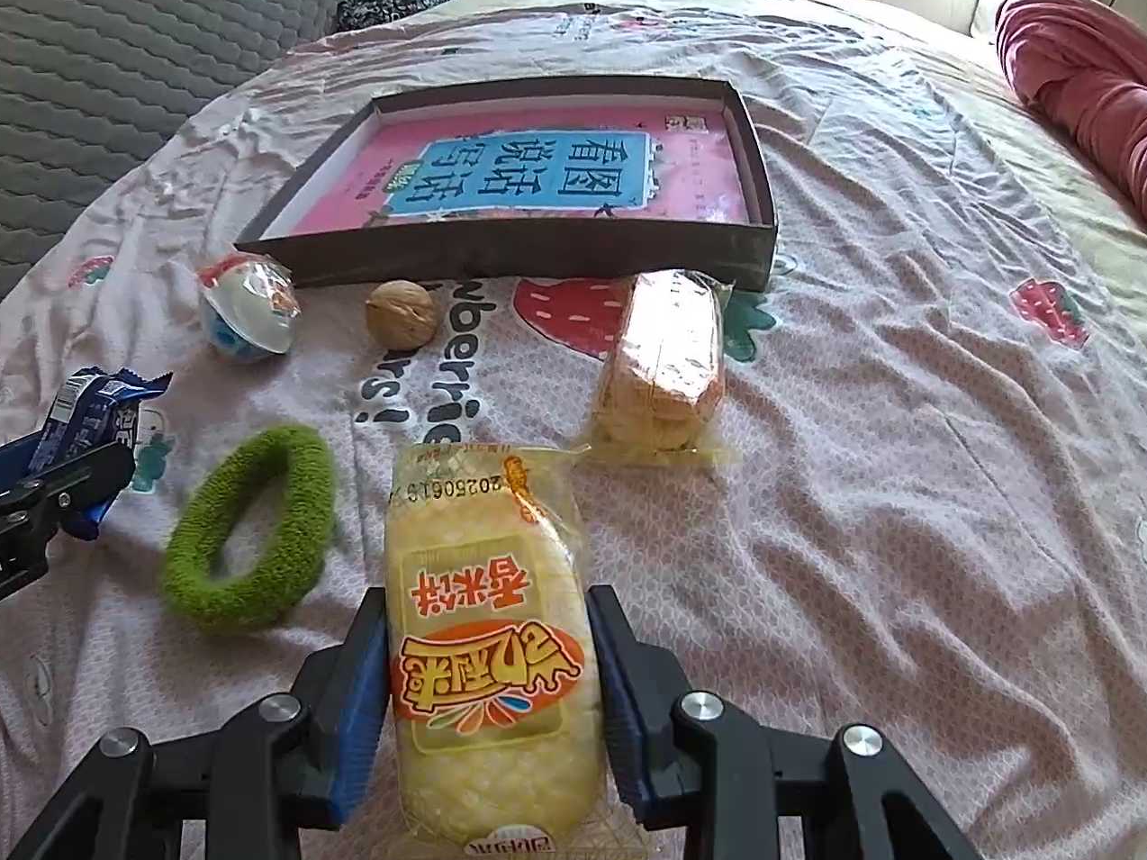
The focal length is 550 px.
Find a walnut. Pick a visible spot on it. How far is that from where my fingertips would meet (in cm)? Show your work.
Where the fingertips would meet: at (497, 612), depth ≈ 12.9 cm
Walnut: at (400, 307), depth ≈ 24.0 cm
Ahead = object depth - fingertip depth = 24.0 - 12.9 = 11.1 cm
Right of the fingertips ≈ -4.3 cm
Down from the fingertips ≈ -10.5 cm
Distance = sqrt(ahead^2 + right^2 + down^2) = sqrt(11.1^2 + (-4.3)^2 + (-10.5)^2) = 15.9 cm
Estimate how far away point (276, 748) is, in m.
0.067
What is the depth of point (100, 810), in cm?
4.9
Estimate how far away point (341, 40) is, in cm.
69.7
